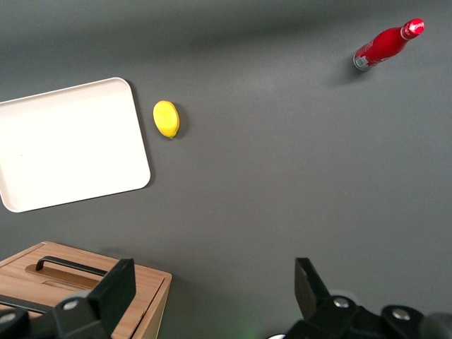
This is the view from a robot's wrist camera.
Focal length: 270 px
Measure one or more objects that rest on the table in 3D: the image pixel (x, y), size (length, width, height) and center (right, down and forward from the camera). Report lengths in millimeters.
red bottle: [388, 43], [48, 48, 181], [309, -240, 541] mm

